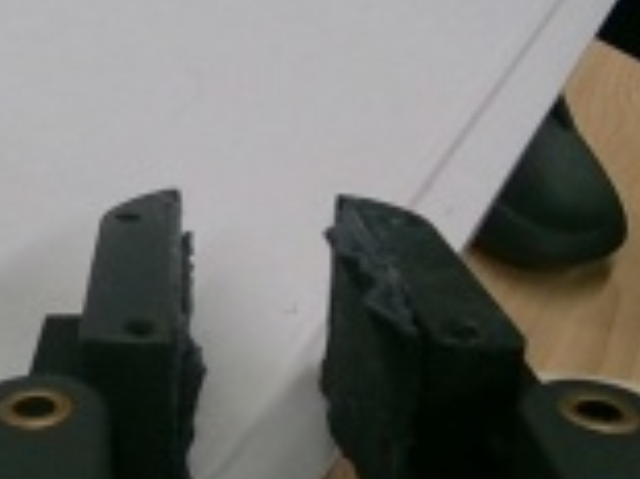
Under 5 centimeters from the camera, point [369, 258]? No
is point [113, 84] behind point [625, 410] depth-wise Yes
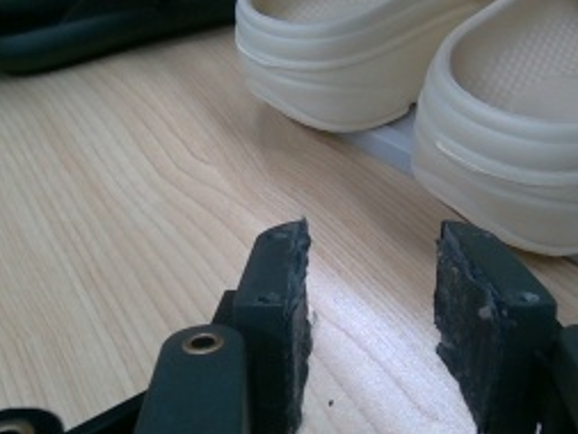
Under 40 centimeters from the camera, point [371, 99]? Yes
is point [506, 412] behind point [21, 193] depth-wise No
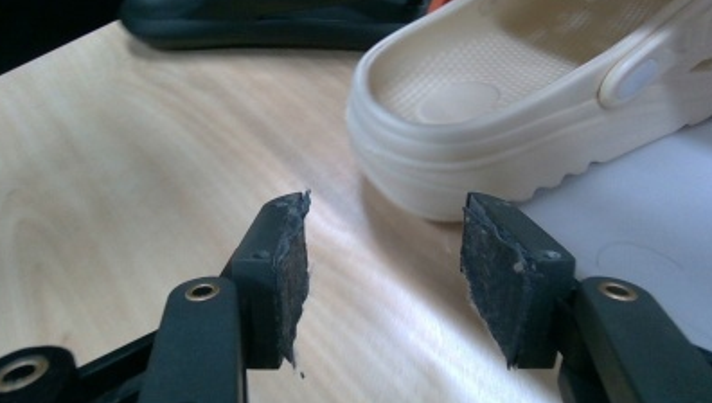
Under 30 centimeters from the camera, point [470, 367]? Yes
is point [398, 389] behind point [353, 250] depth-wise No
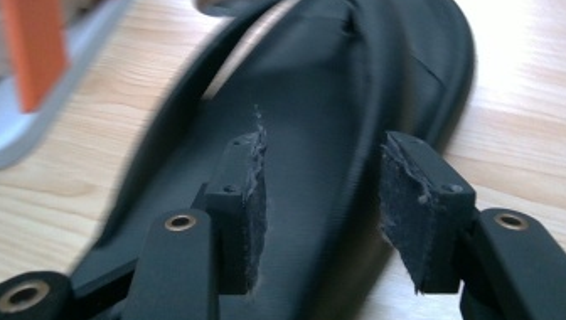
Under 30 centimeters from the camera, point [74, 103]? Yes
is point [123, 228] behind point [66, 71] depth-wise No
